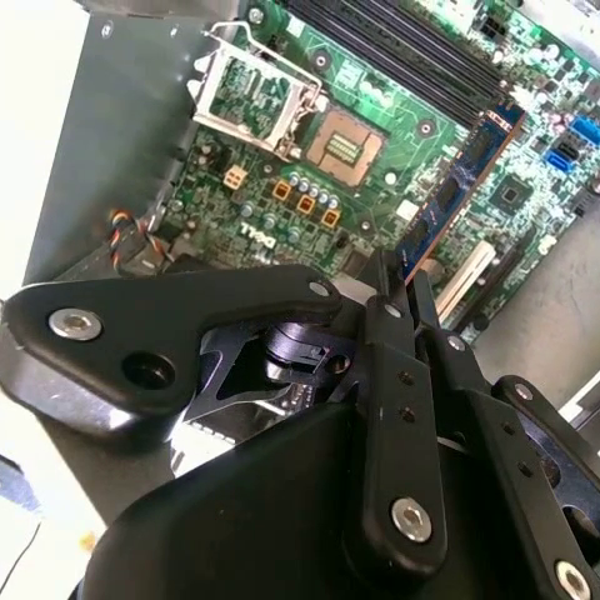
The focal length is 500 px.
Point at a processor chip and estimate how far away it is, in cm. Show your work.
Position in the image: (345, 146)
Edge pixels: (318, 132), (371, 163)
Span in the image = sqrt((371 - 318)^2 + (163 - 132)^2) = 61 px
Real span ≈ 3.9 cm
Distance = focal length * real span / span in the image = 500 * 3.9 / 61 = 32.0 cm
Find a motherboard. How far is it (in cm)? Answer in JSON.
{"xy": [338, 111], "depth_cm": 30.5}
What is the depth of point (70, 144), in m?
0.191
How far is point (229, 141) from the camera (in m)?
0.319
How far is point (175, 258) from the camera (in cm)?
32.2
